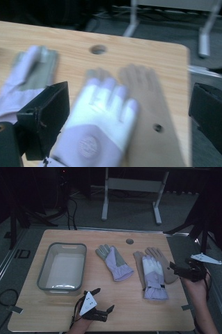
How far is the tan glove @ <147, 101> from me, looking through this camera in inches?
11.5 inches.
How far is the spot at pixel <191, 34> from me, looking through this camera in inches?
62.3 inches.
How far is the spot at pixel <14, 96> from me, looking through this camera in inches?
11.8 inches.
